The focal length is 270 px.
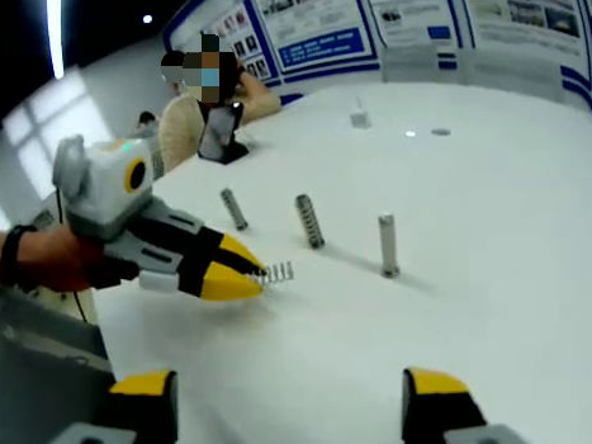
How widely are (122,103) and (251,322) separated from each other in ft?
15.114

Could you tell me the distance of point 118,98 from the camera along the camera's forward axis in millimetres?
3243

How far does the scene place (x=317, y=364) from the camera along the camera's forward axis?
0.546 ft

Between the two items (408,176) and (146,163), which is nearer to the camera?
(146,163)

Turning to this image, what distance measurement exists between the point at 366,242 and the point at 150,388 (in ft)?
0.730

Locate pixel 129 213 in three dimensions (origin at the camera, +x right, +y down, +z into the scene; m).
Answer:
(-0.132, -0.010, 0.183)

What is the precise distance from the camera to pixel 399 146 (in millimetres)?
411

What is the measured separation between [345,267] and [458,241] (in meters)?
0.112

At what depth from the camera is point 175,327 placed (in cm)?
23.1

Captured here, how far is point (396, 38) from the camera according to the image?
1.662m

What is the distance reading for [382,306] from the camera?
190 millimetres

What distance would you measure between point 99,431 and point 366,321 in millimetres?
180

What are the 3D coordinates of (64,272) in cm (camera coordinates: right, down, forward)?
(-19.9, 3.7, 16.1)

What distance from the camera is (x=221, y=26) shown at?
2.616 metres

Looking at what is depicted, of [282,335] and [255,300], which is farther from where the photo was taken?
[255,300]

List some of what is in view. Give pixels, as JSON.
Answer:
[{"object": "loose spring", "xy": [278, 272]}]

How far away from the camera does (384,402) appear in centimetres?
13.0

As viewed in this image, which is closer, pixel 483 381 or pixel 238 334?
pixel 483 381
